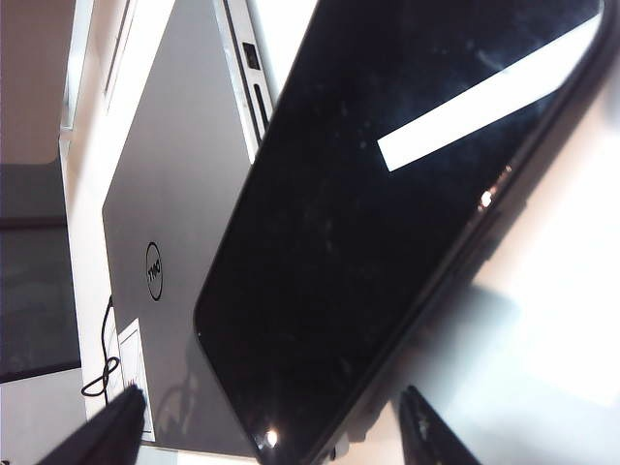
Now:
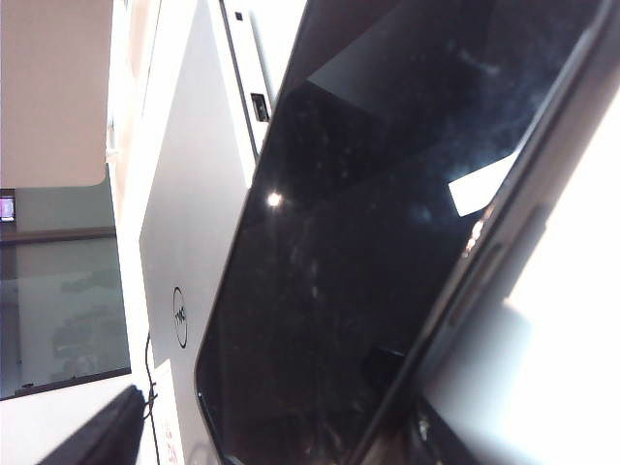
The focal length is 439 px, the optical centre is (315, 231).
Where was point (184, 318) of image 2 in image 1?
[159, 271]
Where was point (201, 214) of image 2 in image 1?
[185, 161]
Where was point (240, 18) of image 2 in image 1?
out of view
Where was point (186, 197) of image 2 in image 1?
[168, 149]
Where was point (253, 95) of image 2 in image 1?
[244, 44]
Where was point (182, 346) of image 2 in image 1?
[155, 299]
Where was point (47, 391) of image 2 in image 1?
out of view
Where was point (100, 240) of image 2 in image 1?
[39, 233]
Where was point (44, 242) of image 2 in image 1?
out of view
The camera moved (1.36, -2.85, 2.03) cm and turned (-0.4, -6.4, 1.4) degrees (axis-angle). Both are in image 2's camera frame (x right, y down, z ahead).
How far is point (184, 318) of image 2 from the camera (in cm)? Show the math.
Same point in image 1: (159, 271)
Lens distortion: small
Without the rotation = (159, 271) rotated by (0.4, 6.4, -1.4) degrees = (213, 270)
Disparity in y = 270 - 318 = -48 px
Pixels from centre = 270 - 231 = 39 px
Depth = (focal length · move down - pixels from centre · move ahead) / disparity = (439 · (-2.85) - 39 · 2.03) / (-48) = (-1251.15 - 79.17) / (-48) = -1330.32 / (-48) = 27.7 cm
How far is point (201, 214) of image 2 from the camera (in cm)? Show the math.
Same point in image 1: (185, 161)
Lens distortion: small
Without the rotation = (185, 161) rotated by (0.4, 6.4, -1.4) degrees = (235, 162)
Disparity in y = 162 - 214 = -52 px
Pixels from centre = 162 - 231 = -69 px
Depth = (focal length · move down - pixels from centre · move ahead) / disparity = (439 · (-2.85) - (-69) · 2.03) / (-52) = (-1251.15 - (-140.07)) / (-52) = -1111.08 / (-52) = 21.4 cm
